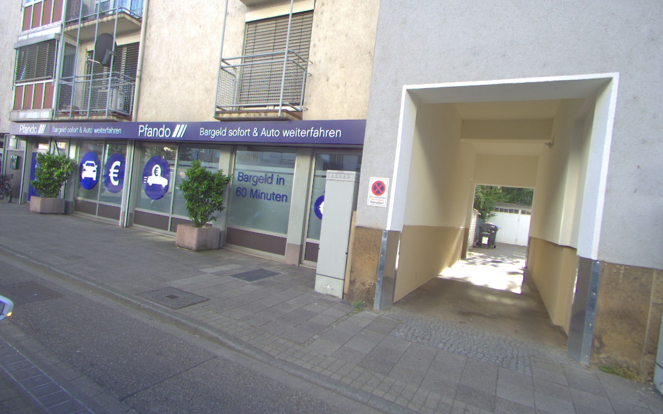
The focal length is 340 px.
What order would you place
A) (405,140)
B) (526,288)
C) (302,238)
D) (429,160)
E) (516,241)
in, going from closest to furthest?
(405,140) → (429,160) → (302,238) → (526,288) → (516,241)

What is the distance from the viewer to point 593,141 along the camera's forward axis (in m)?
4.11

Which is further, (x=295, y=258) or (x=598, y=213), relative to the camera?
(x=295, y=258)

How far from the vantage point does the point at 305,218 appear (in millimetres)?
7232

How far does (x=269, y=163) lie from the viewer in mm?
9904

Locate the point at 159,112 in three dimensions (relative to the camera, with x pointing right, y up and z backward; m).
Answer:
(-4.80, 2.75, -9.42)

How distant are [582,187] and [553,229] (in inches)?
69.2

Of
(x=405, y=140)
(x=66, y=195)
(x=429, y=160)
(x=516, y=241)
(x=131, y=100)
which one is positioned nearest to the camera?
(x=405, y=140)

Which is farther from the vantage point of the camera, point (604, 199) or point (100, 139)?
point (100, 139)

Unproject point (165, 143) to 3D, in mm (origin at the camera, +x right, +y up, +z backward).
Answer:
(-4521, 1906, -9220)

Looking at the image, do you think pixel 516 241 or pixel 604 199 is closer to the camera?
pixel 604 199

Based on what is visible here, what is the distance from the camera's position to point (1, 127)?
550 inches

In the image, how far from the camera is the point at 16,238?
7051 mm

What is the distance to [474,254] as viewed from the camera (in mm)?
16584

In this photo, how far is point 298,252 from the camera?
7209mm

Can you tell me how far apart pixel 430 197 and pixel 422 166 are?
102 centimetres

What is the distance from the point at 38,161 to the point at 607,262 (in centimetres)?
1434

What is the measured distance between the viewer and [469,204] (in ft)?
46.5

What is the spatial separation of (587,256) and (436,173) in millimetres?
3662

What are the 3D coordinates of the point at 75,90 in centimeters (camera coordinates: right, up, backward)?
(-858, 404, -1136)

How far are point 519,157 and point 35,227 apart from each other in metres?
15.5

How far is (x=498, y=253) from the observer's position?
60.2 ft

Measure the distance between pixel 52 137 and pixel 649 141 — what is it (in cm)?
1466
